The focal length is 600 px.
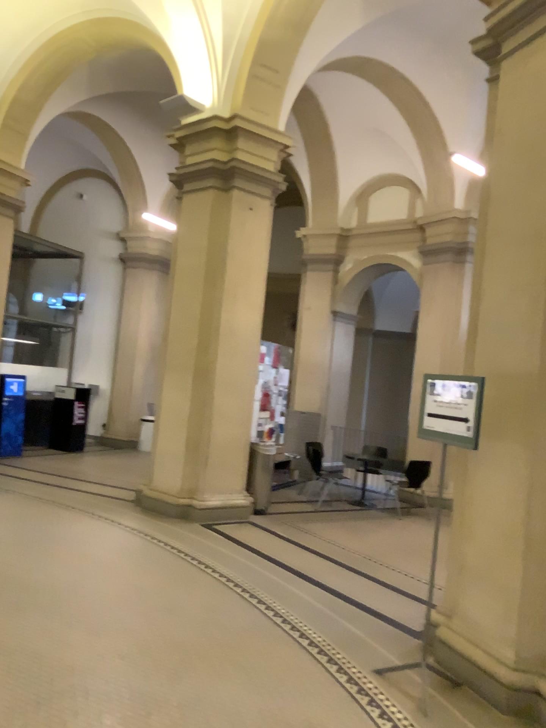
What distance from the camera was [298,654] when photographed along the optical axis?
3.71 metres

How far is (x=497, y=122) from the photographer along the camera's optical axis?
12.6 feet

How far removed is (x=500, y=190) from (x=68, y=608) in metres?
3.91

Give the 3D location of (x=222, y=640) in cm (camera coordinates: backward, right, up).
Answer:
(-380, -33, -175)

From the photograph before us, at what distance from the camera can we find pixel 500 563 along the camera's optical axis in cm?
350

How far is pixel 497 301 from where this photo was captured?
150 inches

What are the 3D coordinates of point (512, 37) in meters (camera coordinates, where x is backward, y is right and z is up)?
(-3.85, 1.52, 2.07)

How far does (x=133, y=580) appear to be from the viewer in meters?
4.66

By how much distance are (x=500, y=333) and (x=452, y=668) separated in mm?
2048

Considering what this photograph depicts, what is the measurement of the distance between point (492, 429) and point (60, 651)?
2.86 m

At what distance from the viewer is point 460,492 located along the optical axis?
4.07 metres

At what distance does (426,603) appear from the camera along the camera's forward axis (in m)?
4.68

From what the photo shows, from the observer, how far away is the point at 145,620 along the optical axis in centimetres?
396

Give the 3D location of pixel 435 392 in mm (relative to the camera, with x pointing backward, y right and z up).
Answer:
(-3506, 935, -178)

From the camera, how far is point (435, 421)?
11.4 feet
